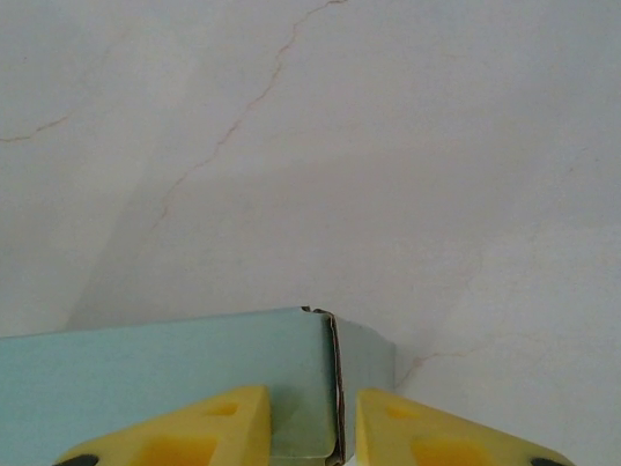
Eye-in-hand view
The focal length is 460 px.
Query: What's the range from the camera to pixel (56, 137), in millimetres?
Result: I'd estimate 301 millimetres.
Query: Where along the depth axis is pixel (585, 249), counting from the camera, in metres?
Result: Depth: 0.207 metres.
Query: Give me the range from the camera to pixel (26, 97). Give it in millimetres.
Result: That's 317 millimetres.
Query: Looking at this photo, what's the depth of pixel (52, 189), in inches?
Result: Depth: 11.4 inches.
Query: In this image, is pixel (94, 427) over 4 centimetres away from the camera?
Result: Yes.
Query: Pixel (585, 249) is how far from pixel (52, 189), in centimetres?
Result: The distance is about 30.6 centimetres.
